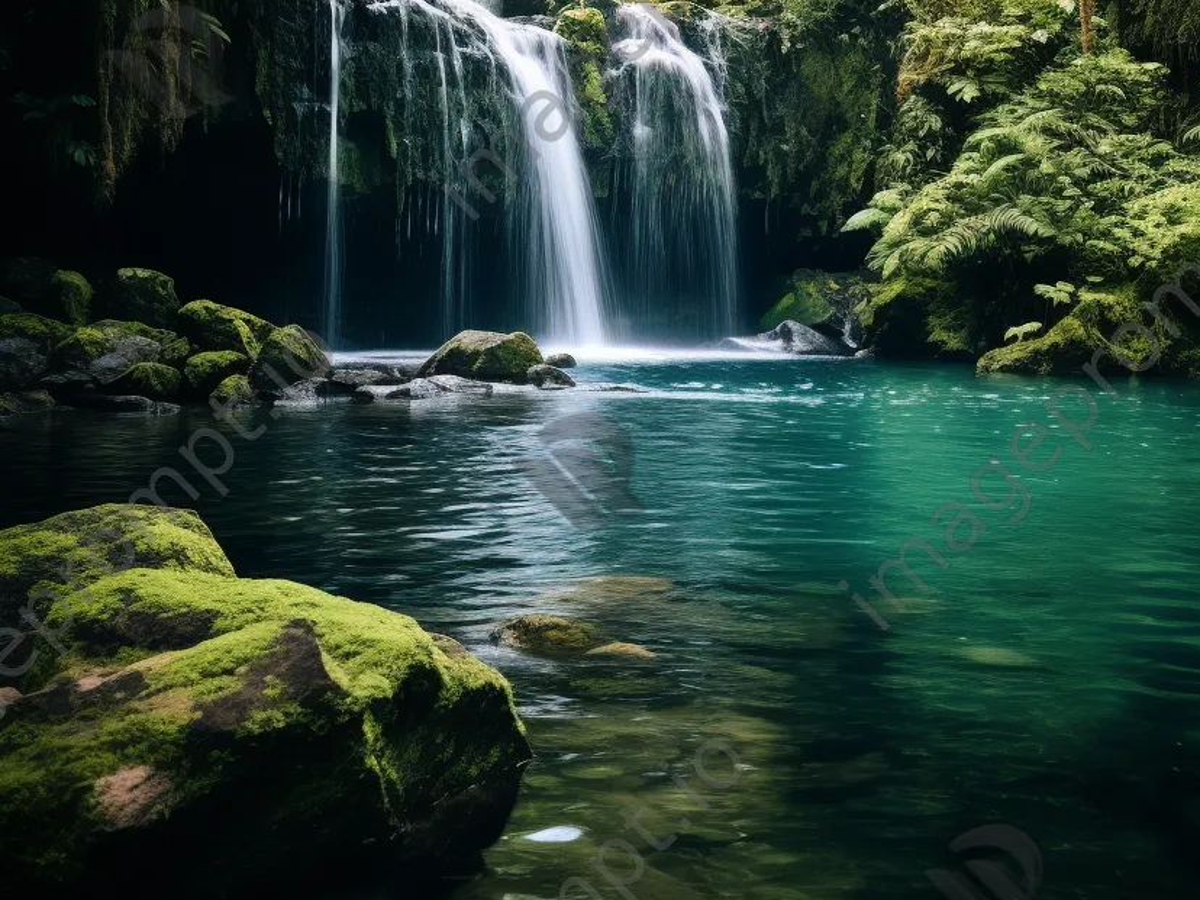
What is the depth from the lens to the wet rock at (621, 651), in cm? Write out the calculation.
Edges: (587, 651), (656, 656)
Physical span across the line of sight ~ 26.7 cm
Apparent span = sqrt((656 - 587)**2 + (656 - 651)**2) = 69 px
Focal length ~ 1140 px
Depth = focal length * physical span / apparent span = 1140 * 26.7 / 69 = 441.1 cm
